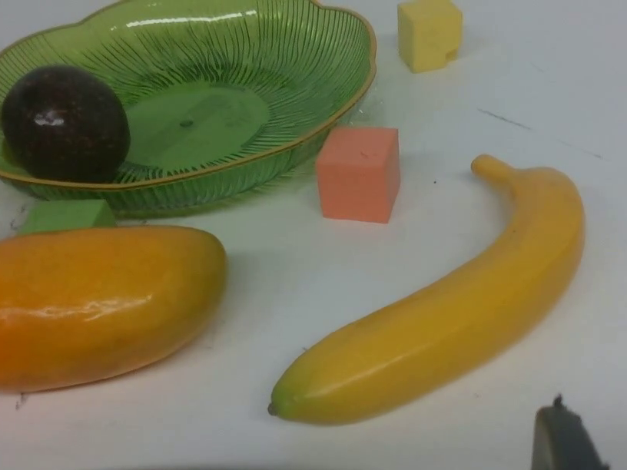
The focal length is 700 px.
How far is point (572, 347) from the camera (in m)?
0.28
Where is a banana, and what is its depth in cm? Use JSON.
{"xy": [430, 336], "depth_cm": 25.8}
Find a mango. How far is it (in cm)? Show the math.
Location: (68, 306)
Edge pixels: (58, 232), (77, 384)
Size in pixels = sqrt((77 - 58)^2 + (384 - 232)^2) = 153 px
Actual size: about 6.1 cm
Distance from the camera = focal length * actual size / size in pixels = 700 * 6.1 / 153 = 27.9 cm
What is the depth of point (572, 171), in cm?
37.6
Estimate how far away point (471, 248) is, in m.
0.34
